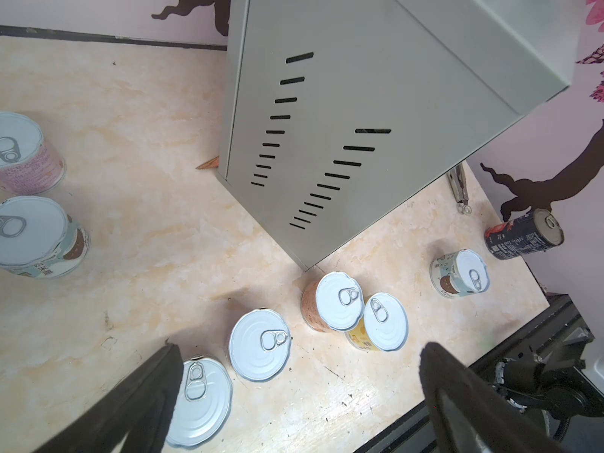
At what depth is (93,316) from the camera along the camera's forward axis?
307mm

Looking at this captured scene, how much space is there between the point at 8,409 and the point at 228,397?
0.218 meters

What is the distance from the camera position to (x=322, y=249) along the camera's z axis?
0.337 m

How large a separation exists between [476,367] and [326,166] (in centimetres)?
46.1

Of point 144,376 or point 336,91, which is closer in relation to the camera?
point 144,376

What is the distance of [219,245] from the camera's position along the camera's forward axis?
0.385 m

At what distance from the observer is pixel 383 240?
0.493 m

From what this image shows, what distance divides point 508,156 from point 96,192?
893 millimetres

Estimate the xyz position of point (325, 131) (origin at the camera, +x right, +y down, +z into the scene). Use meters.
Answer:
(0.020, -0.077, 0.215)

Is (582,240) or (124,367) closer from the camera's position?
(124,367)

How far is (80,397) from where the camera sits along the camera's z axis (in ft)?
0.920

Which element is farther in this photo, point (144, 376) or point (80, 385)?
point (80, 385)

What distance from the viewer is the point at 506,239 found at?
54.9 cm

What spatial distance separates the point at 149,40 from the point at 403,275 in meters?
0.662

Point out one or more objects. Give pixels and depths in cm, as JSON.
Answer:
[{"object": "dark-labelled tall can", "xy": [522, 235], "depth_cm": 52.1}]

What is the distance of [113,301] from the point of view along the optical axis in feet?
1.044

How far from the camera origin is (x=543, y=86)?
0.381 feet

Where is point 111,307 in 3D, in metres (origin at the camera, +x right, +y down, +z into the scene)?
(-0.237, 0.093, 0.316)
